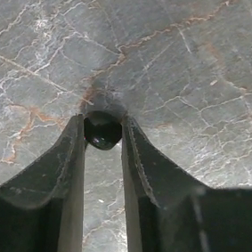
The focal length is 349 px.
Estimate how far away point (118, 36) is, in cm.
13.7
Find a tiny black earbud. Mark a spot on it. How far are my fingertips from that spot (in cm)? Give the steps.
Where the fingertips would meet: pixel (104, 124), depth ≈ 14.9 cm
Tiny black earbud: pixel (104, 128), depth ≈ 14.9 cm
Ahead = object depth − fingertip depth = 14.9 − 14.9 = 0.0 cm
Right of the fingertips ≈ 0.0 cm
Down from the fingertips ≈ 0.2 cm
Distance = √(ahead² + right² + down²) = √(0.0² + 0.0² + 0.2²) = 0.2 cm
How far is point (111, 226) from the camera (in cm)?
18.4
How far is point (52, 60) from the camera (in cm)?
14.8
